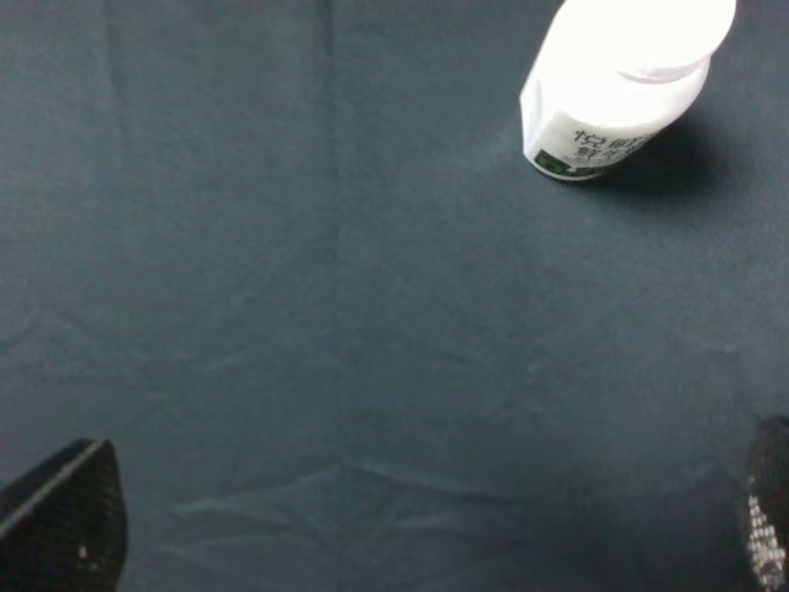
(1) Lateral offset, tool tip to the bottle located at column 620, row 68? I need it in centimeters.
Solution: right 7 centimeters
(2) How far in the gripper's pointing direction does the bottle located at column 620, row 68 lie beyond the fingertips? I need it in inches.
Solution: 6 inches
